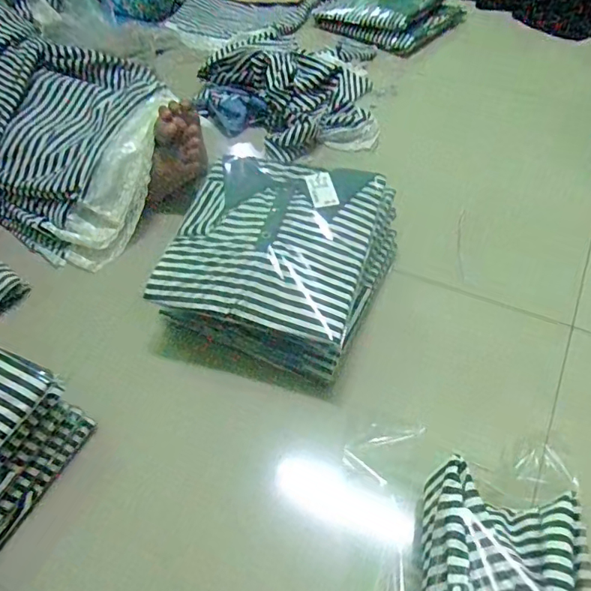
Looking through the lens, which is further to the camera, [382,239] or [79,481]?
[382,239]

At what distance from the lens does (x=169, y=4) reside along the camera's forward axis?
53.13 inches

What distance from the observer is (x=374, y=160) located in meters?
0.951

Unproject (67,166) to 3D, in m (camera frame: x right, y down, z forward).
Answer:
(-0.398, -0.224, 0.858)

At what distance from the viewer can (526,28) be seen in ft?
4.089

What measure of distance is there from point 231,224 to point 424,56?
2.675ft

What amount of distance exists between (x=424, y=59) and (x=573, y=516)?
106.6 cm

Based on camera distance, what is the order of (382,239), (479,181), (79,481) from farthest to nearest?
(479,181) > (382,239) > (79,481)

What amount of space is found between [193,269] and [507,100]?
827 mm

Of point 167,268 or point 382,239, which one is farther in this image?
point 382,239

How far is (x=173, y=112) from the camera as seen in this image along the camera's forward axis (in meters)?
0.802

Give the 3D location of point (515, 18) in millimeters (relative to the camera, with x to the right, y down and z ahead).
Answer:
(564, -711, 1263)

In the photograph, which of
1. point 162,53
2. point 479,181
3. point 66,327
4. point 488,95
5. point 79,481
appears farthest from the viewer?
point 162,53

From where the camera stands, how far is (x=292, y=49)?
3.318ft

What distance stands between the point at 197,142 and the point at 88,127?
0.216 m

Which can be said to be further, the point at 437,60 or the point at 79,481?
the point at 437,60

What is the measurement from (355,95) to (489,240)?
45.9 cm

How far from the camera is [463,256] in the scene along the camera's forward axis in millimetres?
804

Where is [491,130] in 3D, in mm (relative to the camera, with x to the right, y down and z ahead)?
(401, -338, 1007)

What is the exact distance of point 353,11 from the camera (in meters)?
1.259

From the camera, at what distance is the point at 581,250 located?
77.6cm

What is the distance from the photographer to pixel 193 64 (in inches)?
49.48

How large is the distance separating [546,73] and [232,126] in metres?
0.725
